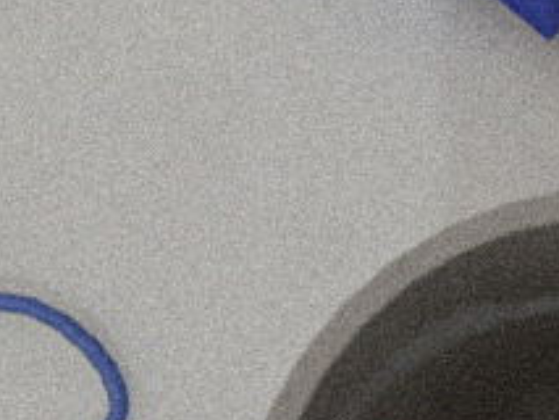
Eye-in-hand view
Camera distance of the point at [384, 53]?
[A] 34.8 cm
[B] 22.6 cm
B
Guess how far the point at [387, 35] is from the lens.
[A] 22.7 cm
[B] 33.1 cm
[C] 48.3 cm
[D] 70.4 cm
A
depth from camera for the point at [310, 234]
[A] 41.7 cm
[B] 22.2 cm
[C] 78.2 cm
B
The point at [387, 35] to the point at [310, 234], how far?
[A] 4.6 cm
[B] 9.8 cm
A
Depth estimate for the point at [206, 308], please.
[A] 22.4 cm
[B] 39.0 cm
A
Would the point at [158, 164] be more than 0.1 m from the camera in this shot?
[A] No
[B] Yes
B
